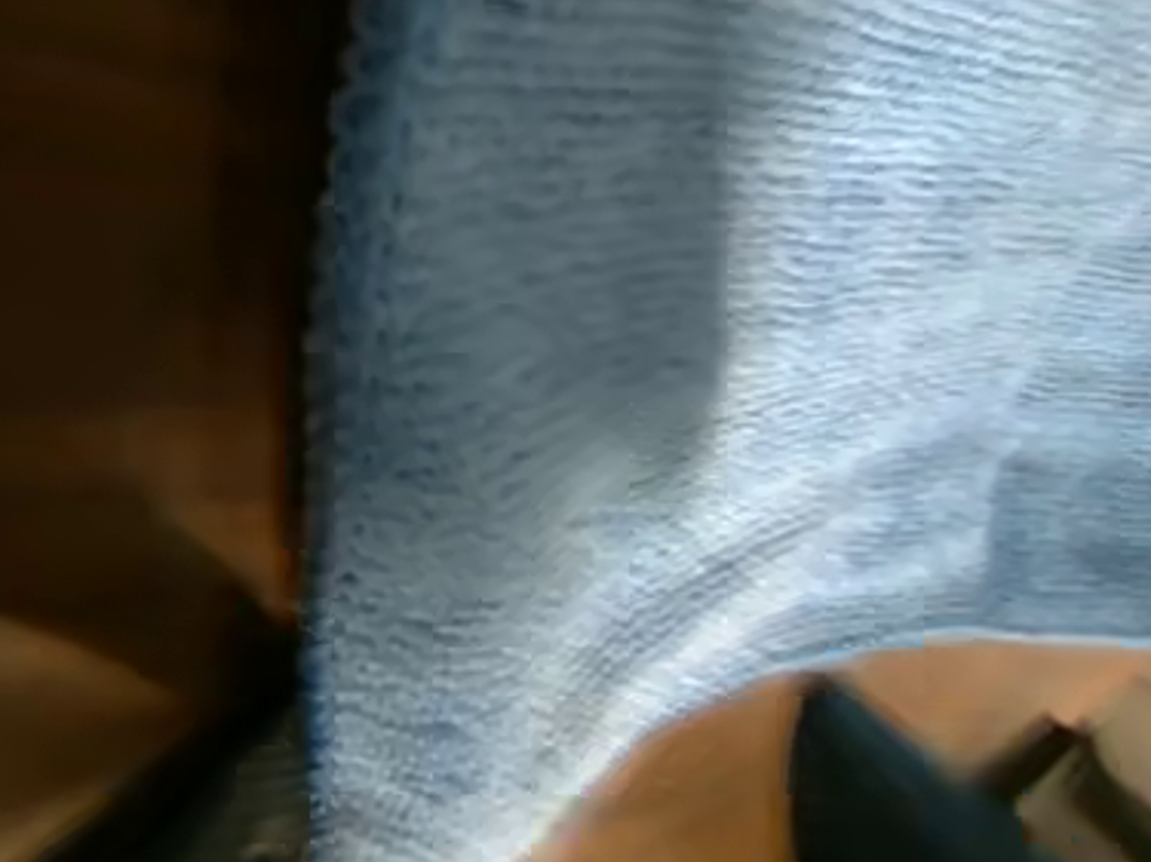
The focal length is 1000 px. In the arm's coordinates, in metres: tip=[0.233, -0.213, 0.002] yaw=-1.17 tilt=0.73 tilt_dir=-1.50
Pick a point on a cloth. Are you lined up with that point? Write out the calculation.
Cloth: pixel (916, 302)
Spot straight below the gripper: (467, 652)
Offset right in the image ≈ 0.071 m
Offset up in the image ≈ 0.013 m
Image right, in the arm's axes = (cos(yaw), sin(yaw)) = (cos(-1.17), sin(-1.17)) = (0.390, -0.921)
Image up, in the arm's axes = (-sin(yaw), cos(yaw)) = (0.921, 0.390)
Move = offset right × image right + offset up × image up = 0.071 × (0.390, -0.921) + 0.013 × (0.921, 0.390) = (0.040, -0.060) m
New position = tip + move = (0.233, -0.213) + (0.040, -0.060) = (0.273, -0.273) m
Distance to move = √(0.040² + (-0.060)²) = 0.072 m
Lined up (within 0.02 m)? 0.072 ≥ 0.02, so no
